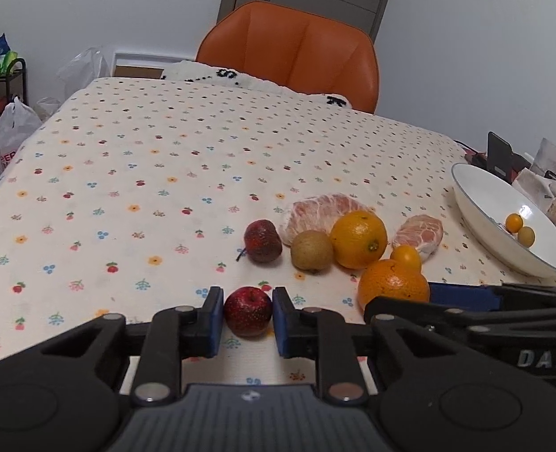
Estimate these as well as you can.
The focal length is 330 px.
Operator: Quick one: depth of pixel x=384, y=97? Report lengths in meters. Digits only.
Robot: 1.605
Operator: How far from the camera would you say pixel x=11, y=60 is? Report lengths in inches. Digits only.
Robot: 41.5
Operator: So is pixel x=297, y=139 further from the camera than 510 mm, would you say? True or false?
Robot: False
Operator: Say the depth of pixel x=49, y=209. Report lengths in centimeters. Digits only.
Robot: 18.6
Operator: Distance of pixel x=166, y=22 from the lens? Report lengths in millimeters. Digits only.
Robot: 1339
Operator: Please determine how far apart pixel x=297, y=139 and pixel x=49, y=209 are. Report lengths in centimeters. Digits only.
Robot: 28.1
